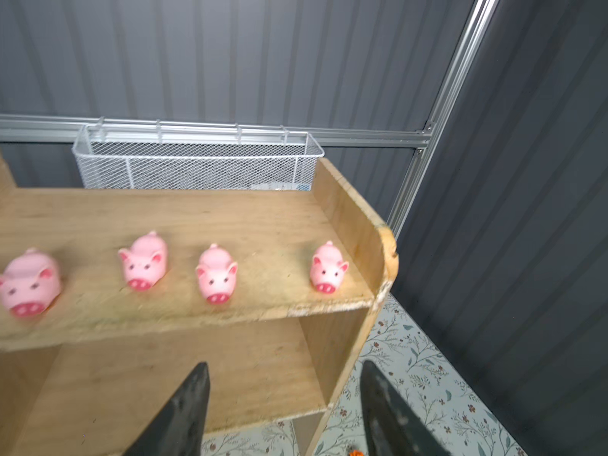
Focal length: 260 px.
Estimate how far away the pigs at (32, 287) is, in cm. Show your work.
Actual size ≈ 4.2 cm
Edges: (13, 259), (46, 308)
Apparent size = sqrt((46 - 13)^2 + (308 - 259)^2) = 59 px
Distance = focal length * actual size / apparent size = 260 * 4.2 / 59 = 18.5 cm
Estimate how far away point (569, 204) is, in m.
0.47
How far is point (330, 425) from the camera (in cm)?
53.8
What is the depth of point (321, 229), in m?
0.32
